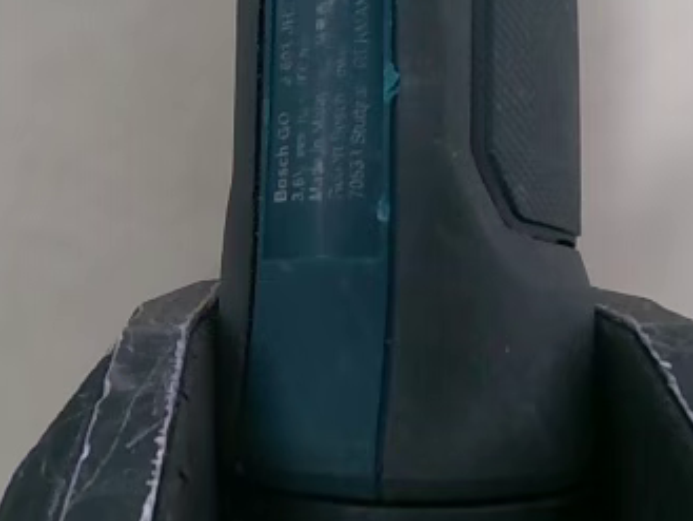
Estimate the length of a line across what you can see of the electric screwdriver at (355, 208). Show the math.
Actual span ~ 3.3 cm
Edges: (229, 210), (579, 205)
Span in the image = sqrt((579 - 229)**2 + (210 - 205)**2) = 350 px
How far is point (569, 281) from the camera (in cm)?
7.8
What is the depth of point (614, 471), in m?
0.077
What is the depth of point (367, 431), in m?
0.070
